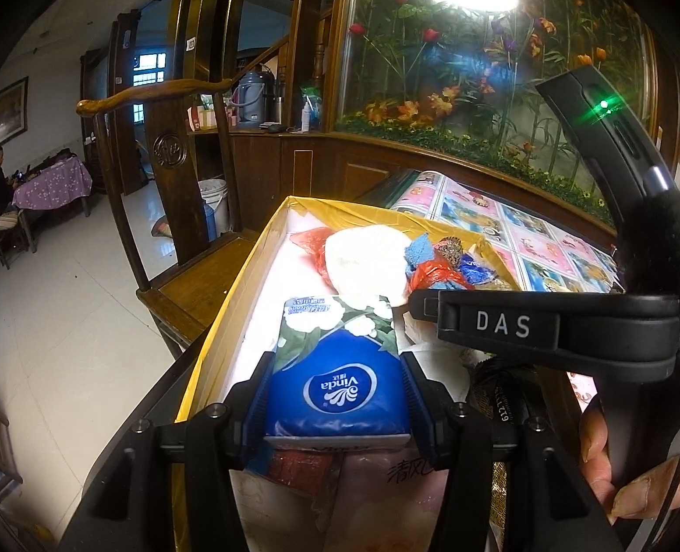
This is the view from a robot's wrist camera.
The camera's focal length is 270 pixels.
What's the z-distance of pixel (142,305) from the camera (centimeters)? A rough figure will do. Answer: 119
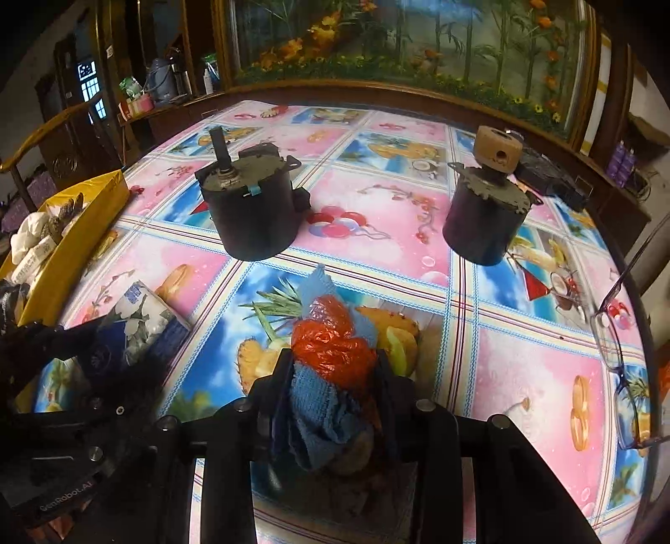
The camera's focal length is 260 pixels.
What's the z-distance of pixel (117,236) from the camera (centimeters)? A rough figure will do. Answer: 21
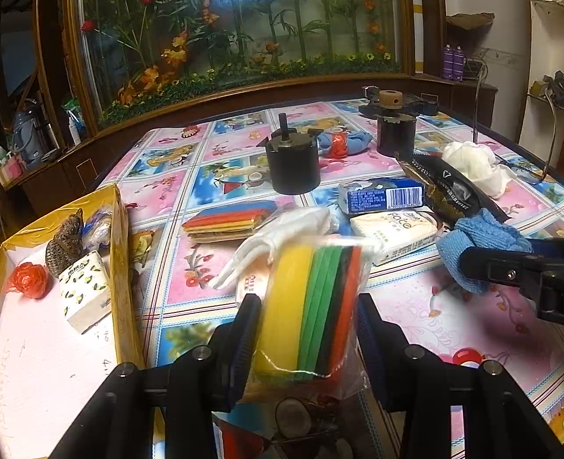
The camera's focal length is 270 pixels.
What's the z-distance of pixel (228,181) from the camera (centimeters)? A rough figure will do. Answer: 36
